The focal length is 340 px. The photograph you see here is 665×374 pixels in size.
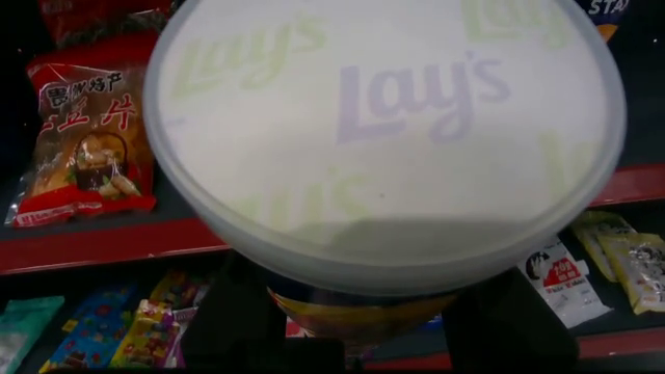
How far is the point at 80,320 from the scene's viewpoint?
0.747 meters

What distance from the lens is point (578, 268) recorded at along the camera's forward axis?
69.5cm

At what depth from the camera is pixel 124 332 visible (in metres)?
0.720

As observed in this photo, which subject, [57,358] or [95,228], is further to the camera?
[57,358]

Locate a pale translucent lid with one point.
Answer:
[384, 135]

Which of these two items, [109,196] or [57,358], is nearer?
[109,196]

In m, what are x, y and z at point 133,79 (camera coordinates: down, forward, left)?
(-0.149, 0.442, 0.265)

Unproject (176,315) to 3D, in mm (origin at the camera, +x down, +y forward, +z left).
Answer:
(259, 710, 335)

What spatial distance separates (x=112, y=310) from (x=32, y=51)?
53.9cm

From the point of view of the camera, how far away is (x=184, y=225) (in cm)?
37.2

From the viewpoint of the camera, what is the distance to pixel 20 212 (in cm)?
39.7

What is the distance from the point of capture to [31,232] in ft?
1.287

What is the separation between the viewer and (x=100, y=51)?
46.2 cm

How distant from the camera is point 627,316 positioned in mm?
655

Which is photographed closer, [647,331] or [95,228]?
[95,228]

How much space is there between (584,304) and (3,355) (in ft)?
3.806

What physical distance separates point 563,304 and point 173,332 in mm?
781

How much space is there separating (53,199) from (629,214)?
1.121 m
